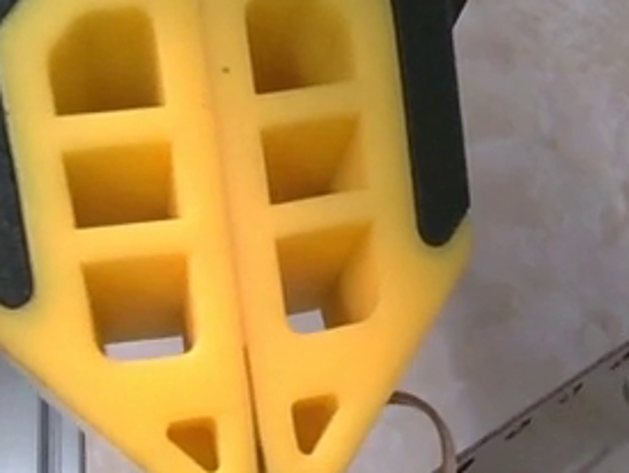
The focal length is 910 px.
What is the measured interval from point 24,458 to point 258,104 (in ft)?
1.141

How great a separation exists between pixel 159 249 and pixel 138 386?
1.4 cm

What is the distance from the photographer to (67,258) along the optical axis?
0.284 feet

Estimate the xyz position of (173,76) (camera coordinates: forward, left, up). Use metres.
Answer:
(0.089, 0.014, 0.016)

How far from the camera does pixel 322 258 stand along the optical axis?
0.324ft

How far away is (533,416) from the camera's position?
0.427m

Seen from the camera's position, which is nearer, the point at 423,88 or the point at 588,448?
the point at 423,88

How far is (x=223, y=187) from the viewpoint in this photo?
9.0cm

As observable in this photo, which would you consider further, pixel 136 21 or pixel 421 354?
pixel 421 354

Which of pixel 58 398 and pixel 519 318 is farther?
pixel 519 318

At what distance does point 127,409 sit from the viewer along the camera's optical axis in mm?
88

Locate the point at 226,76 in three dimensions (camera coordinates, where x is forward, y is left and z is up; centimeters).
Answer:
(9.0, 0.9, 1.6)

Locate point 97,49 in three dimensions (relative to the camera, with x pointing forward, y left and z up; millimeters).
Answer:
(92, 22, 19)

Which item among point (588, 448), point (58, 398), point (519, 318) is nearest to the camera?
point (58, 398)

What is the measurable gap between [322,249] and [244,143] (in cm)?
1.5

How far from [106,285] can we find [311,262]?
2.2 centimetres

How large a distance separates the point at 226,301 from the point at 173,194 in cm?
1.3

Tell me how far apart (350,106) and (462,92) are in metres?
0.478

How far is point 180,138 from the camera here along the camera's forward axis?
8.9 cm

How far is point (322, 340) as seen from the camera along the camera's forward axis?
0.304 ft

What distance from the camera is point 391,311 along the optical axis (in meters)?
0.094

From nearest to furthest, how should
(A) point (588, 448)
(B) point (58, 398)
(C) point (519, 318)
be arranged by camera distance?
(B) point (58, 398)
(A) point (588, 448)
(C) point (519, 318)

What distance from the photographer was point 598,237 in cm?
49.5
